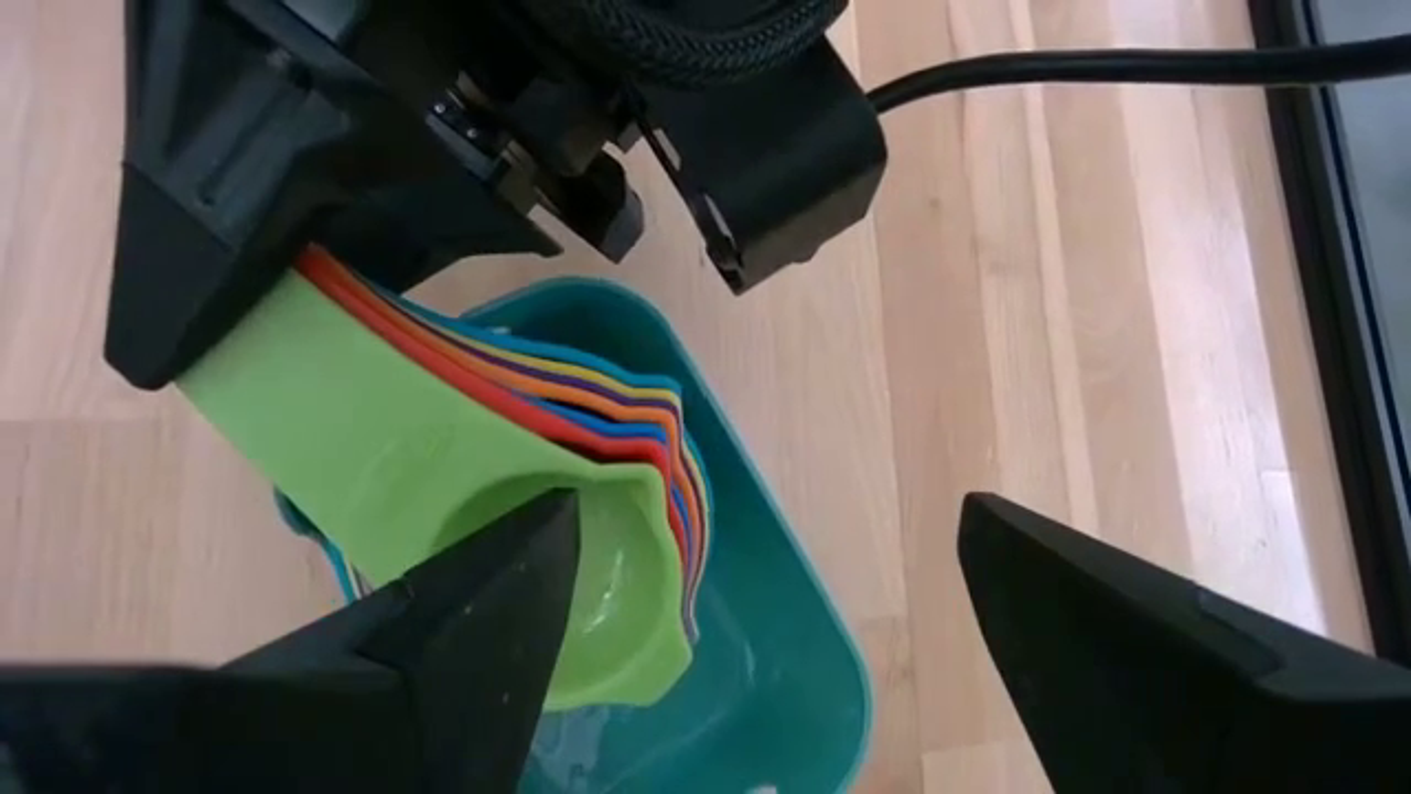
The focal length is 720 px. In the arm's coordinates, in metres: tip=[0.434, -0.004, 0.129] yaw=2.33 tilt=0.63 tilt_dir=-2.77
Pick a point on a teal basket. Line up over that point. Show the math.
Teal basket: at (761, 720)
Where the gripper would land: (629, 539)
Gap right in the picture ≈ 0.043 m
Gap up in the picture ≈ -0.056 m
Picture right, in the arm's axes = (cos(yaw), sin(yaw)) = (cos(2.33), sin(2.33)) = (-0.688, 0.725)
Picture up, in the arm's axes = (-sin(yaw), cos(yaw)) = (-0.725, -0.688)
Move = gap right * picture right + gap up * picture up = 0.043 * (-0.688, 0.725) + (-0.056) * (-0.725, -0.688) = (0.011, 0.070) m
New position = tip + move = (0.434, -0.004) + (0.011, 0.070) = (0.445, 0.066) m
Length of the move = sqrt(0.011^2 + 0.070^2) = 0.071 m
Lined up before moving (within 0.02 m)? 0.071 >= 0.02, so no
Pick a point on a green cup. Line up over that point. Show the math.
Green cup: at (393, 459)
Where the gripper would land: (629, 539)
Gap right in the picture ≈ -0.061 m
Gap up in the picture ≈ 0.011 m
Picture right, in the arm's axes = (cos(yaw), sin(yaw)) = (cos(2.33), sin(2.33)) = (-0.688, 0.725)
Picture up, in the arm's axes = (-sin(yaw), cos(yaw)) = (-0.725, -0.688)
Move = gap right * picture right + gap up * picture up = -0.061 * (-0.688, 0.725) + 0.011 * (-0.725, -0.688) = (0.034, -0.052) m
New position = tip + move = (0.434, -0.004) + (0.034, -0.052) = (0.468, -0.056) m
Length of the move = sqrt(0.034^2 + (-0.052)^2) = 0.062 m
Lined up before moving (within 0.02 m)? 0.062 >= 0.02, so no
